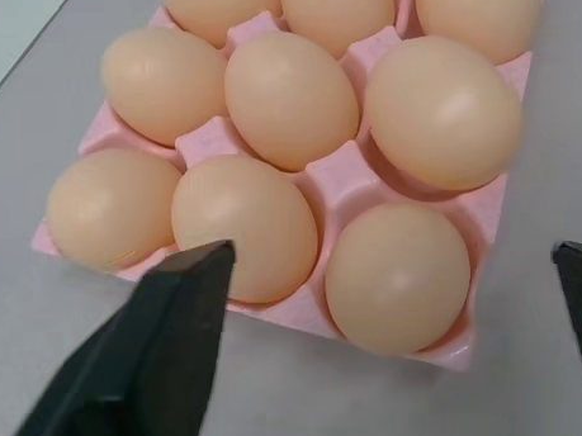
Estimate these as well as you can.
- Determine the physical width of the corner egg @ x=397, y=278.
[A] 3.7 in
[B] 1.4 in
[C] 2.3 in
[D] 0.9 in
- B
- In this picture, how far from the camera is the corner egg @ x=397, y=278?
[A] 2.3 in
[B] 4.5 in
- B
